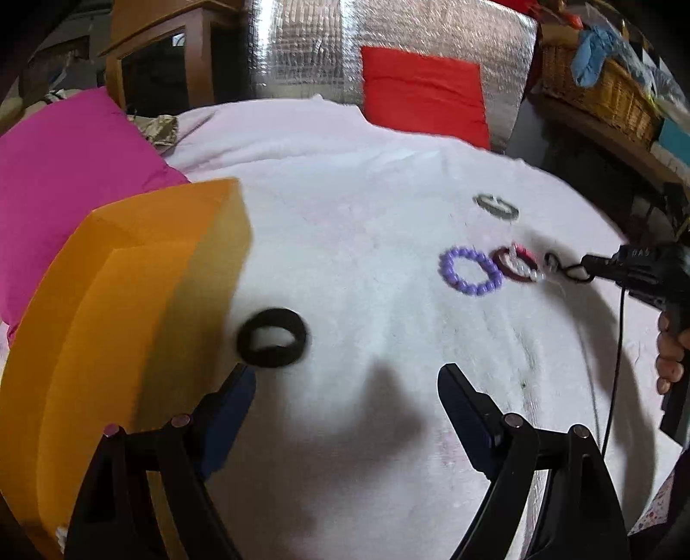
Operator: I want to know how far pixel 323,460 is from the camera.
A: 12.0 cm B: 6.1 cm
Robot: A
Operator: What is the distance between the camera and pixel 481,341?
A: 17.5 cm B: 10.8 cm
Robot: A
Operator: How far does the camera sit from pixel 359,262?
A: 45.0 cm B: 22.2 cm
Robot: B
